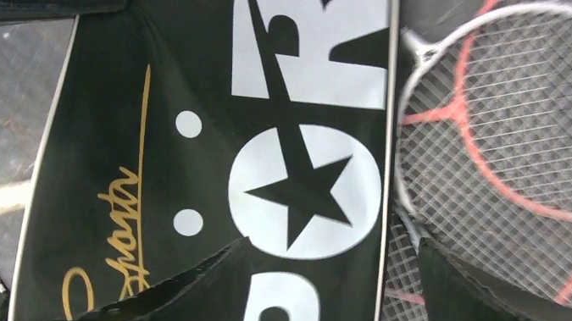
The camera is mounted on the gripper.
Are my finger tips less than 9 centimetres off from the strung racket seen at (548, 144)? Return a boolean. False
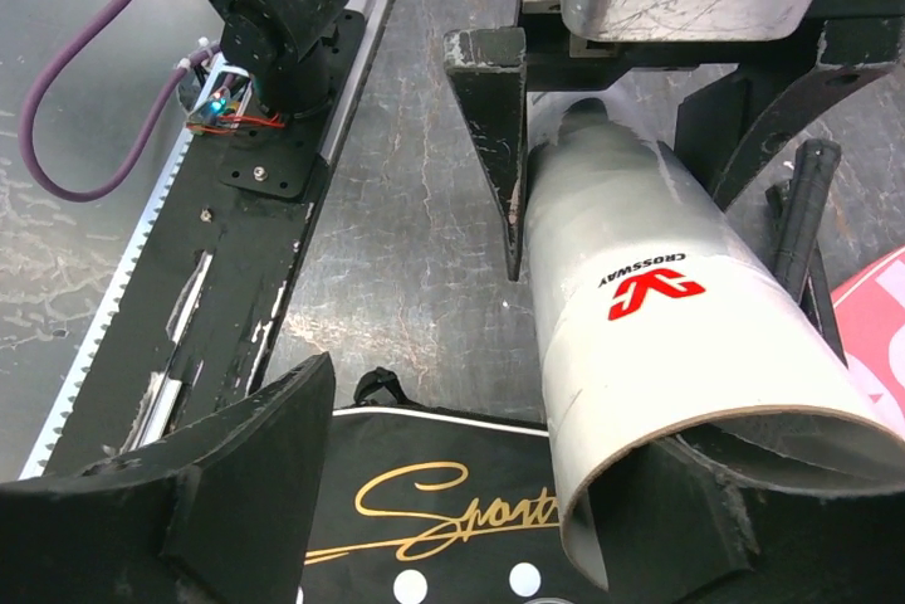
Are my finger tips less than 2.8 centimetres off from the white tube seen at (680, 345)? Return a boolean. False
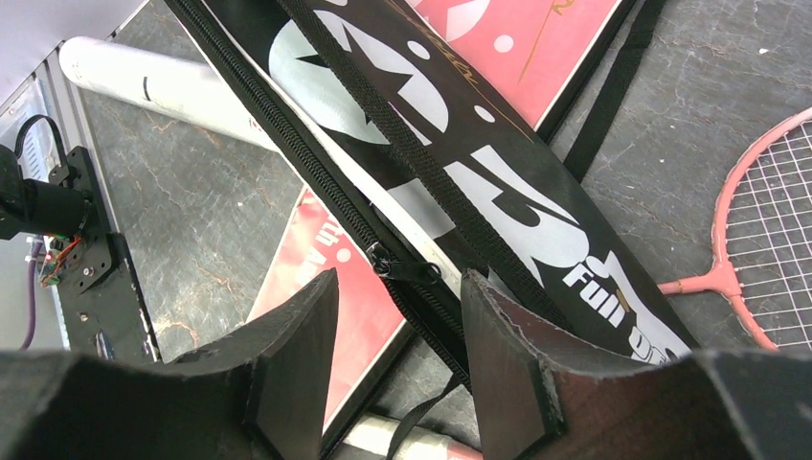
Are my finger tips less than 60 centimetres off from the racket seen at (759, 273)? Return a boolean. True
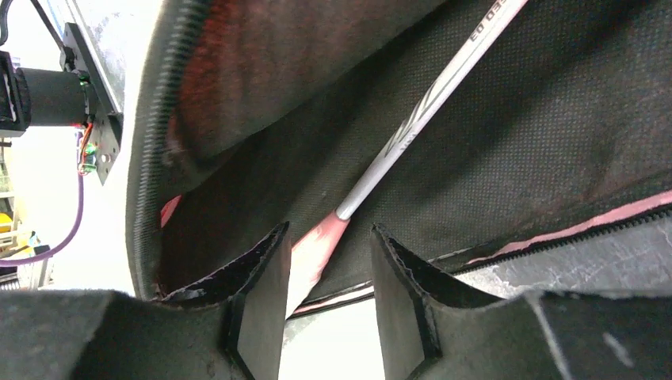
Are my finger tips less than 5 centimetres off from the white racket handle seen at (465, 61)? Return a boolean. False
